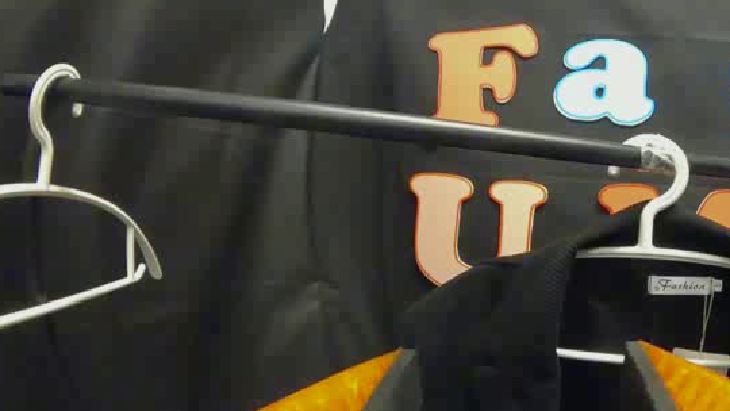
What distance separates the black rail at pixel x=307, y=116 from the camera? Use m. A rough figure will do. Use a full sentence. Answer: Measured from the camera, the black rail at pixel x=307, y=116 is 0.27 m away.
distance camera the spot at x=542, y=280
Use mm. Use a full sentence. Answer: In this image, the depth of the spot at x=542, y=280 is roughly 285 mm.
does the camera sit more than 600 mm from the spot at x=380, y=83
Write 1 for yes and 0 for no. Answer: 1
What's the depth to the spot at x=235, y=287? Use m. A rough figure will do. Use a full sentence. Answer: The spot at x=235, y=287 sits 1.05 m from the camera.
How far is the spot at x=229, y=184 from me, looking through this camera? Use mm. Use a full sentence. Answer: The range from the camera to the spot at x=229, y=184 is 1029 mm.
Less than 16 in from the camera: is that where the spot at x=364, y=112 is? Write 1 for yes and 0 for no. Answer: 1
